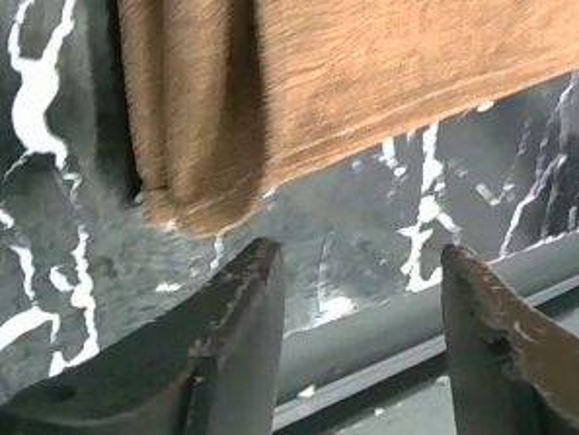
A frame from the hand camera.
Could you work out the distance between the spot at pixel (254, 2) and the spot at pixel (566, 379)? (Unit: cm) -> 10.7
What is the direct line distance between the spot at pixel (470, 307) and the spot at pixel (193, 133)? (Unit: cm) -> 7.6
What's the distance from my viewpoint to the spot at pixel (20, 229)? (Unit: cm) -> 16.2
The spot at pixel (470, 307) — depth? (Unit: cm) -> 11.1
How much distance lies between the spot at pixel (80, 14) and the spot at pixel (20, 229), point to point? (Unit: cm) -> 4.5
How far back from the spot at pixel (548, 352) is the spot at pixel (254, 2) along the optical axis? (Unit: cm) -> 7.0
